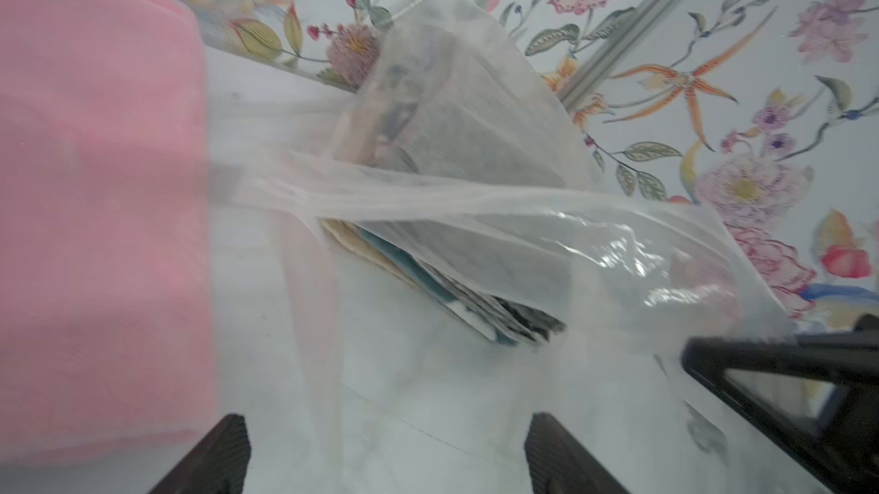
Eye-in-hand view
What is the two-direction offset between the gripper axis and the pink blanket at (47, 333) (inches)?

Move 6.2 in left and 1.0 in down.

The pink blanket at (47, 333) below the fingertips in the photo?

No.

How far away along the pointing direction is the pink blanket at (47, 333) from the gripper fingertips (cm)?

Roughly 6.7 cm.

